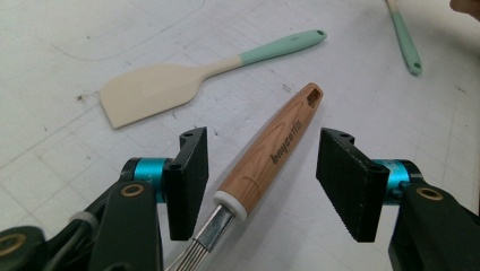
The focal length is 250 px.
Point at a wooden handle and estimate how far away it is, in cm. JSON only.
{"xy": [250, 177], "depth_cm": 12.7}
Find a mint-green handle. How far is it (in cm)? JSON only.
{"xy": [292, 43], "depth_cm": 21.8}
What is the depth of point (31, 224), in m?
0.12
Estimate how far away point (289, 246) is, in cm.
13.5
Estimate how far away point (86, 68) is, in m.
0.17
